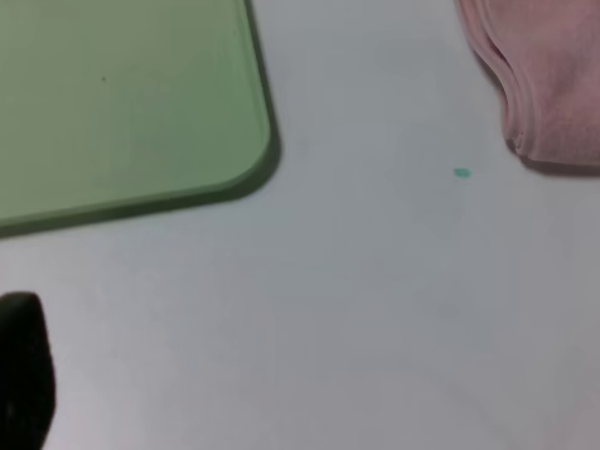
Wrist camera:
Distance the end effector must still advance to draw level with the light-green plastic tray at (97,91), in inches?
Approx. 11.9 inches
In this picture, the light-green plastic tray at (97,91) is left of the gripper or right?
Left
